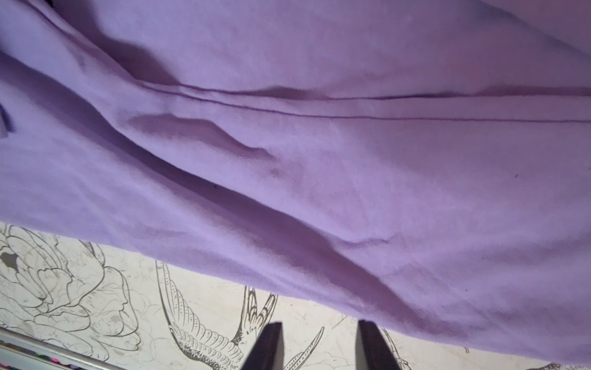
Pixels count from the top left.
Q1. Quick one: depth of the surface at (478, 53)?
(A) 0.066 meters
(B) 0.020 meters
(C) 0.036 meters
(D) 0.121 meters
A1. (D) 0.121 meters

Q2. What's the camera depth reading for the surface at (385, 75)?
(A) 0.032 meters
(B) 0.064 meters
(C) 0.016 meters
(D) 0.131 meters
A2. (D) 0.131 meters

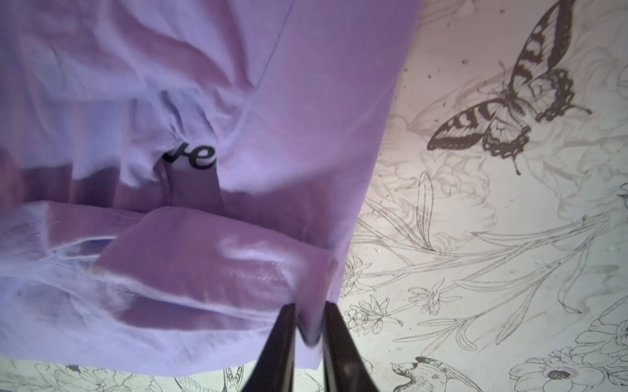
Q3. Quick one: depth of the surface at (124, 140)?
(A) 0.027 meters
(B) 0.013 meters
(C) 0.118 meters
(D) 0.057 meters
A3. (C) 0.118 meters

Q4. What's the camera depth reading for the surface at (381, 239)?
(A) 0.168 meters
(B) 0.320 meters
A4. (A) 0.168 meters

